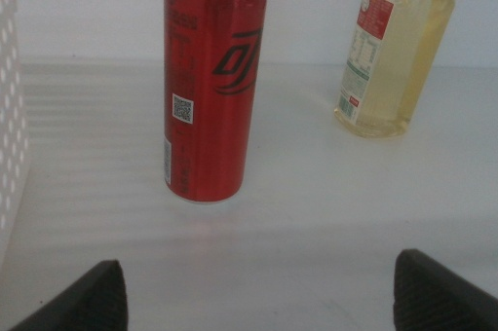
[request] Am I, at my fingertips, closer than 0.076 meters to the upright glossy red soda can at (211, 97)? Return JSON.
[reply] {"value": false}
